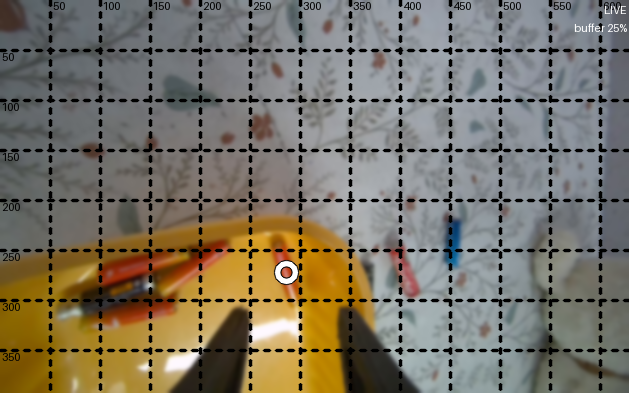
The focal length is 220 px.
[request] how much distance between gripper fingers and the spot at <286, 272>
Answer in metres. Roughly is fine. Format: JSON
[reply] {"value_m": 0.06}
